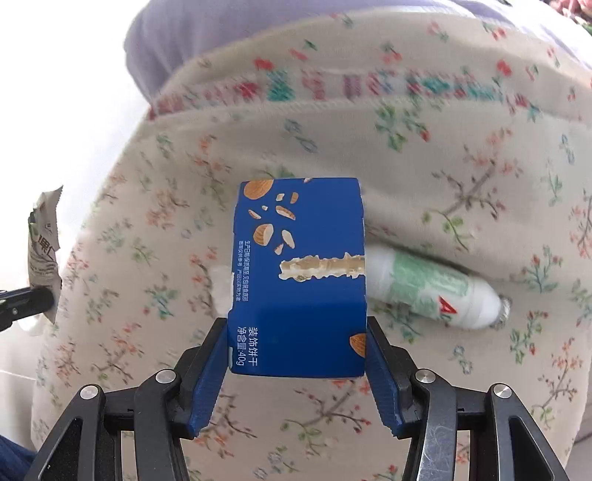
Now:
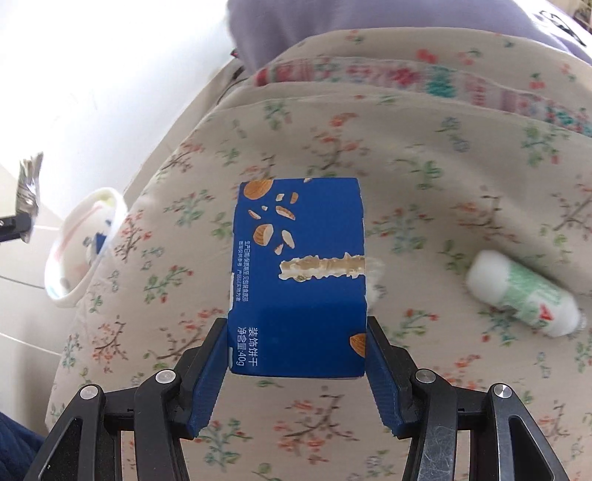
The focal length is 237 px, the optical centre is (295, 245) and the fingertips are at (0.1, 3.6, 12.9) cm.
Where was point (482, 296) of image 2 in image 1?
[371, 293]
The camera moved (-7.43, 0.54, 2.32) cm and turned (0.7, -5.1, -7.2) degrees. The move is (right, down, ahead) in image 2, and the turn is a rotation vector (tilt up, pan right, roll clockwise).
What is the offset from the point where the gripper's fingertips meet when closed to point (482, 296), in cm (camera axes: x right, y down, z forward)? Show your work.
In image 1: (371, 293)
Lens distortion: too large to triangulate
Depth by eye ≈ 13.5 cm
Right of the camera ≈ 14.2 cm
Down from the camera ≈ 3.9 cm
From the fingertips = (right, down, depth) − fingertips = (14.2, 3.9, 13.5) − (0.1, 3.6, 12.9) = (14.1, 0.3, 0.6) cm
Between the fingers? no
